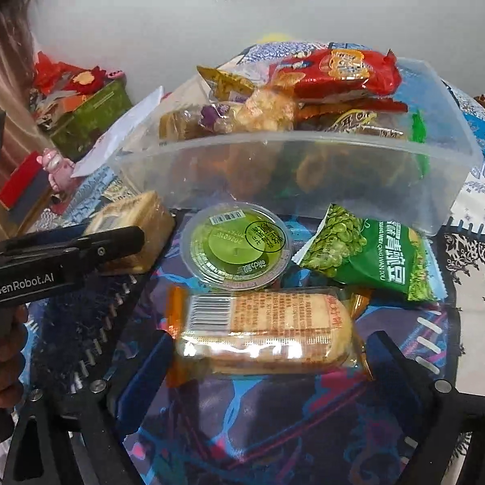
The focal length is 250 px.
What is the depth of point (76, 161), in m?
1.178
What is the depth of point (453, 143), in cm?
16.9
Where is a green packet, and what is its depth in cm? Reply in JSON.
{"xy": [353, 250], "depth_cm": 11.4}
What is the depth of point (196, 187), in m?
0.174
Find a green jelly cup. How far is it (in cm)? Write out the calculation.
Pixel: (236, 246)
Endpoints: (180, 246), (292, 246)
Apparent size = 292 - 180 = 112 px
Actual size: about 5.8 cm
Distance from the camera = focal length * actual size / apparent size = 250 * 5.8 / 112 = 12.9 cm
